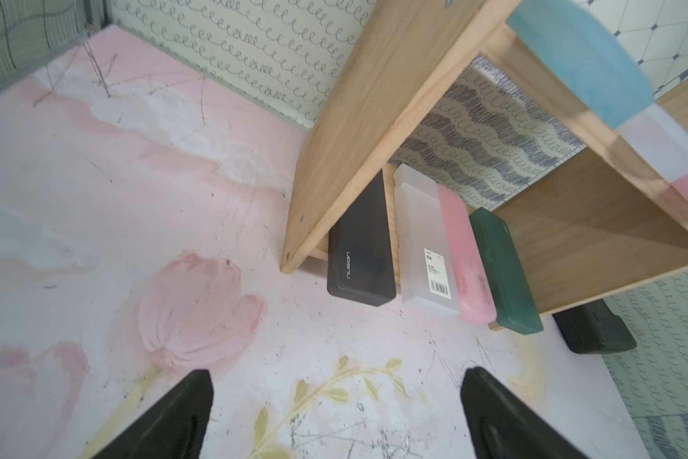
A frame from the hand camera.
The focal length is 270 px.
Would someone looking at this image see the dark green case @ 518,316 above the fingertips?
yes
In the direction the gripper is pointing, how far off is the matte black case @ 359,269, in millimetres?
approximately 159 mm
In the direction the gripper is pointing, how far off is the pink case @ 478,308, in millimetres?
approximately 202 mm
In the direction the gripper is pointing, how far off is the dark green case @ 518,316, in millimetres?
approximately 219 mm
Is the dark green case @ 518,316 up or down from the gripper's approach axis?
down
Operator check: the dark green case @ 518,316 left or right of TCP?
right
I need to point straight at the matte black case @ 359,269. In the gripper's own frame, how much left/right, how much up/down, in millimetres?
right by 22 mm / down by 62 mm
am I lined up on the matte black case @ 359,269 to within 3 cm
no
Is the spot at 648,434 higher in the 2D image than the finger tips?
no
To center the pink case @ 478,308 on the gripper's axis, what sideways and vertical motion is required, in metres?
right by 0.182 m / down by 0.149 m
